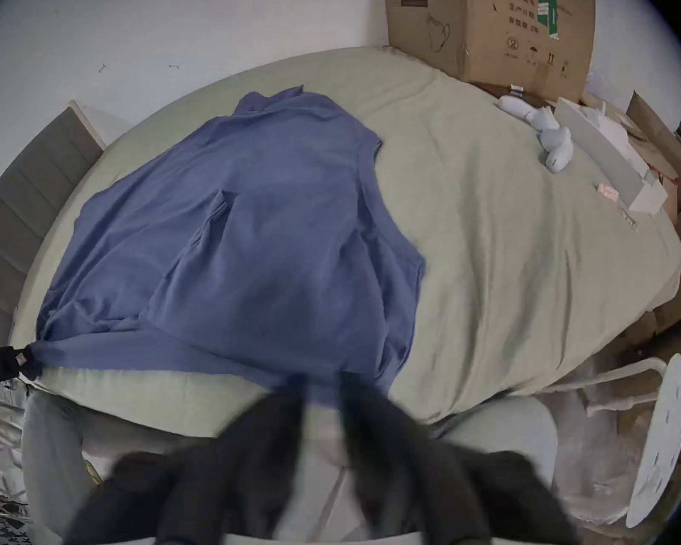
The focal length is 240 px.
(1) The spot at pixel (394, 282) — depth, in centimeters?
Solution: Roughly 17.9 centimeters.
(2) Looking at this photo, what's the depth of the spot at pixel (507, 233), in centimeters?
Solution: Roughly 20.1 centimeters.
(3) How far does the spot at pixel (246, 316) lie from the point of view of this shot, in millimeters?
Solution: Roughly 169 millimeters.
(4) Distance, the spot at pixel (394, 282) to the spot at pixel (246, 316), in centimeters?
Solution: Roughly 11.5 centimeters.
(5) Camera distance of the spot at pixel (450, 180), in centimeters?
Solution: Roughly 24.2 centimeters.
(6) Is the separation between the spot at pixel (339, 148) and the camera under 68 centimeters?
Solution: Yes.
